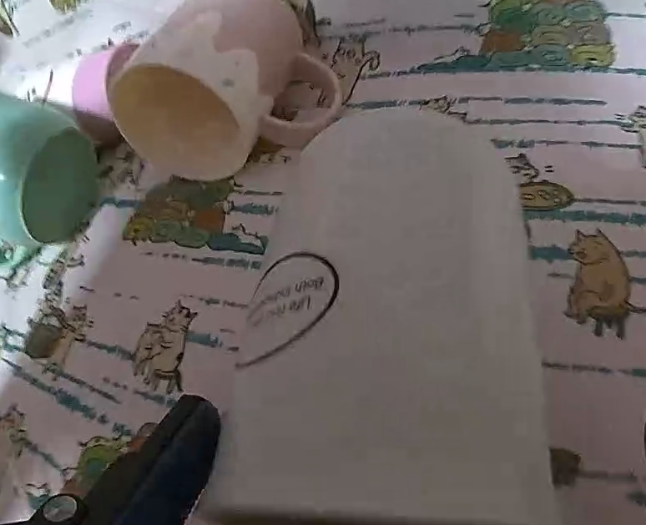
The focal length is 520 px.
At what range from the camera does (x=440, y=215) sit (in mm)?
112

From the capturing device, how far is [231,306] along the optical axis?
8.62 inches

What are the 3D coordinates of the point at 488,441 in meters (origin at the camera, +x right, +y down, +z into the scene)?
(0.027, 0.031, 0.080)

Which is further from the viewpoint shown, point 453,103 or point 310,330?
point 453,103

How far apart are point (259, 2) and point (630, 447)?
26.3 cm

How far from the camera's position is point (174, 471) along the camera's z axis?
8.9 centimetres

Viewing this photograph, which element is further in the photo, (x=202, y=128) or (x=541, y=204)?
(x=202, y=128)

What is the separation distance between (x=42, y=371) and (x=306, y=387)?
216mm

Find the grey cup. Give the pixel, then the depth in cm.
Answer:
(388, 329), 9.4 cm

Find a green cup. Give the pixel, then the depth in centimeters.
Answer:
(13,169), 24.7 centimeters

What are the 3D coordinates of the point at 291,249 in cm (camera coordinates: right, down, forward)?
(-0.7, -0.3, 11.9)

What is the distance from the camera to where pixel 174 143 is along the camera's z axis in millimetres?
278

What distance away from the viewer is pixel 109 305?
250 millimetres

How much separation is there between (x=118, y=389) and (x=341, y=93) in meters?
0.185

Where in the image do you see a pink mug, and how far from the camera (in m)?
(214,80), 0.219 m

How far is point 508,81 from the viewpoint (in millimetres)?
243

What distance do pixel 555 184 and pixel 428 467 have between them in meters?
0.157

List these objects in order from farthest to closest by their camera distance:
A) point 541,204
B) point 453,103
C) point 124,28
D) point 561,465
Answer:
point 124,28 → point 453,103 → point 541,204 → point 561,465

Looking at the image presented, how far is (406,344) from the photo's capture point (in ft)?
0.301

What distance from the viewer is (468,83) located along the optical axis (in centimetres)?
25.3
